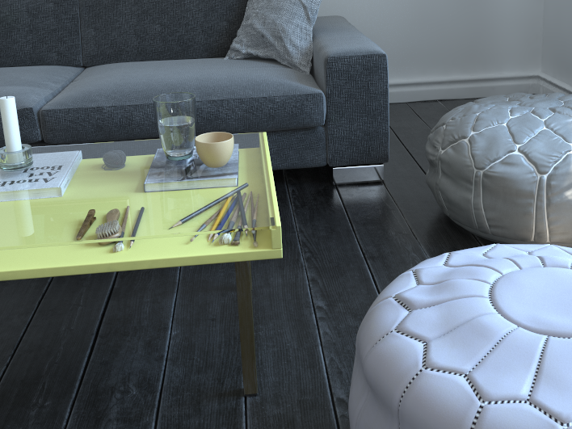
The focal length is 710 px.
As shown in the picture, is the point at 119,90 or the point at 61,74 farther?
the point at 61,74

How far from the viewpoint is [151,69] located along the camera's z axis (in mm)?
2762

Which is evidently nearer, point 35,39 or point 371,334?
point 371,334

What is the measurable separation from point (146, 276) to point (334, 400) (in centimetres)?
73

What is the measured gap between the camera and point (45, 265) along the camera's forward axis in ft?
4.28

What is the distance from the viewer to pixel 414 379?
97 centimetres

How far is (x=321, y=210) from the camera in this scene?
238cm

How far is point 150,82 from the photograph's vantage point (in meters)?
2.50

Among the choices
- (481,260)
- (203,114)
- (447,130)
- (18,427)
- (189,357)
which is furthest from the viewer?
(203,114)

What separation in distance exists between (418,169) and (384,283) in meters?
0.91

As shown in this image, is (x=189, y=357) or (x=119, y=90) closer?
(x=189, y=357)

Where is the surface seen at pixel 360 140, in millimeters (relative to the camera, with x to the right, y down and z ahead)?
(264, -262, 2500)

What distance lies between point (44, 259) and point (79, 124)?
1.14 meters

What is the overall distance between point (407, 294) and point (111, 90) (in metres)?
1.63

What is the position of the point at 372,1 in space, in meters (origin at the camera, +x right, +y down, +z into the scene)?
(0.43, -1.06, 3.44)

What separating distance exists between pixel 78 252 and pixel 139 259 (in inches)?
5.0

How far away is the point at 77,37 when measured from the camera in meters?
3.01

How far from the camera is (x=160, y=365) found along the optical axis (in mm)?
1634

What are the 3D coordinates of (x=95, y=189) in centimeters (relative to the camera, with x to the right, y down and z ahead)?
(-282, -38, 1071)

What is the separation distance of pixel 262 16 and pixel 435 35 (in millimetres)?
1129

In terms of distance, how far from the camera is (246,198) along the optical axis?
1118 centimetres

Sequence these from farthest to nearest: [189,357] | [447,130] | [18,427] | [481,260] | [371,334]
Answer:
[447,130] → [189,357] → [18,427] → [481,260] → [371,334]

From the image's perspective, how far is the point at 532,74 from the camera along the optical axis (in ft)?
11.9
